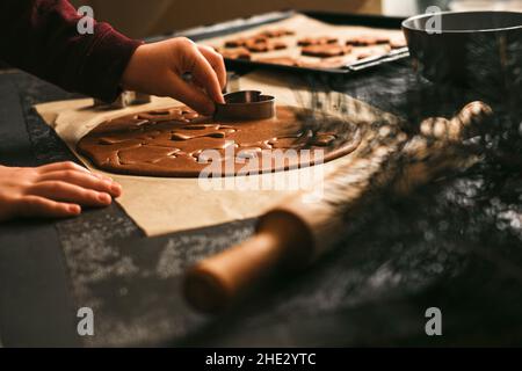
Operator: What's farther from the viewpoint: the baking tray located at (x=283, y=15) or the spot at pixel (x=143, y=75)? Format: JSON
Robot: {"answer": "baking tray located at (x=283, y=15)"}
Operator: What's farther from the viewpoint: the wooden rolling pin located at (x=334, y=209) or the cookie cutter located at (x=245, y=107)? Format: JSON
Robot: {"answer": "cookie cutter"}
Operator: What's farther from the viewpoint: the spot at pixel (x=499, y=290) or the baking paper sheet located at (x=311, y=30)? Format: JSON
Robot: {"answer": "baking paper sheet located at (x=311, y=30)"}
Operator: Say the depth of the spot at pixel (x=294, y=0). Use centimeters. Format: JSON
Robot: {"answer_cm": 193.1}
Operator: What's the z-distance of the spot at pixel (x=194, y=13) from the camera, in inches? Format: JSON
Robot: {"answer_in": 77.5}
